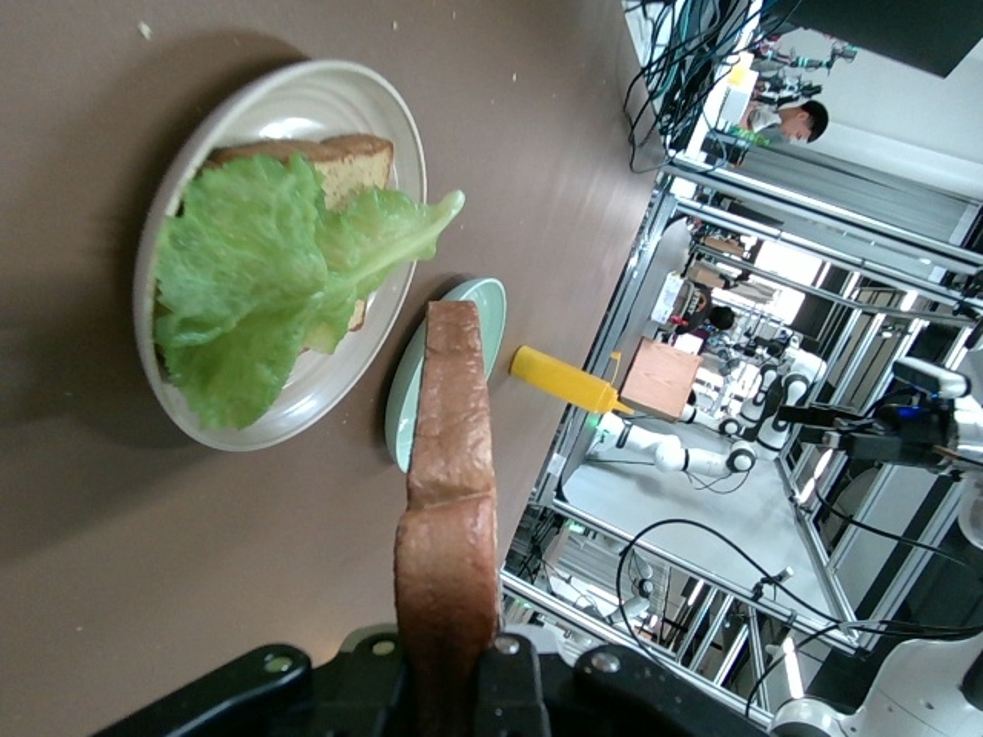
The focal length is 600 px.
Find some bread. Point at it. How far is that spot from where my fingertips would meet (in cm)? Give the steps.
Where the fingertips would meet: pixel (459, 599), depth ≈ 16.4 cm
Bread: pixel (446, 533), depth ≈ 11.6 cm
Forward = object depth - fingertip depth = 11.6 - 16.4 = -4.8 cm
Right of the fingertips ≈ 0.0 cm
Down from the fingertips ≈ -3.1 cm
Total distance = sqrt(forward^2 + right^2 + down^2) = sqrt((-4.8)^2 + 0.0^2 + (-3.1)^2) = 5.7 cm
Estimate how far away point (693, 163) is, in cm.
136.1
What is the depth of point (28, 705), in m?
0.278
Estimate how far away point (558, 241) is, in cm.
81.0
